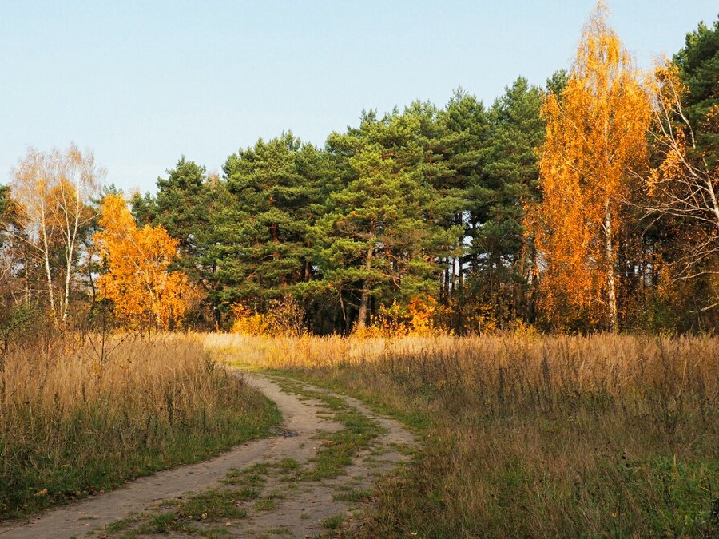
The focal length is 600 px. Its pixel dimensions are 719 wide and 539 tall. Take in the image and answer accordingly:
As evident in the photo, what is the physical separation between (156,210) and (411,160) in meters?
21.7

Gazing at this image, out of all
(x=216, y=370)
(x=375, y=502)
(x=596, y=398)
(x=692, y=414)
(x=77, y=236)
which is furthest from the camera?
(x=77, y=236)

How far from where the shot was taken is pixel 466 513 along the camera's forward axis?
5400 mm

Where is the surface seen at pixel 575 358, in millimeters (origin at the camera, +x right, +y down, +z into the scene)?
(4821, 1989, 13804)

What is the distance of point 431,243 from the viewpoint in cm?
3478

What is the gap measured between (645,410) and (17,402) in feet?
30.5

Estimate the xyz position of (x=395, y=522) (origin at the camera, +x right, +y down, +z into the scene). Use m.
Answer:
(0.32, 2.34, 5.55)

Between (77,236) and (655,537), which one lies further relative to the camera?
(77,236)

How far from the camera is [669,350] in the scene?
1305 centimetres

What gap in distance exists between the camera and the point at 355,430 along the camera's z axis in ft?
35.9

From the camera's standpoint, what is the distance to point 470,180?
40614 millimetres

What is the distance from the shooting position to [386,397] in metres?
14.5

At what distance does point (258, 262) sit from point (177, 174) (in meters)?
12.5

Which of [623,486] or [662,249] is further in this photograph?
[662,249]

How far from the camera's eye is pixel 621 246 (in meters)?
26.9

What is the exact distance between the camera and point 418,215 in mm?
37127

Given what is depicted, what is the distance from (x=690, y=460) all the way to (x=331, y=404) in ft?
29.2

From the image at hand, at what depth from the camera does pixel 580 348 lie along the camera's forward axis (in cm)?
1507

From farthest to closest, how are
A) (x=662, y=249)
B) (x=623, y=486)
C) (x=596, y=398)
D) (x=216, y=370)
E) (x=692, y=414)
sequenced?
(x=662, y=249), (x=216, y=370), (x=596, y=398), (x=692, y=414), (x=623, y=486)

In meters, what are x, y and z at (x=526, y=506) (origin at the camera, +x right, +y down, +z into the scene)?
(1.46, 2.09, 5.38)

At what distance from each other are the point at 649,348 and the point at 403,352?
854cm

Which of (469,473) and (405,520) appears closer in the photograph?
(405,520)

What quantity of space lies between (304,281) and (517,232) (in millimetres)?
15459
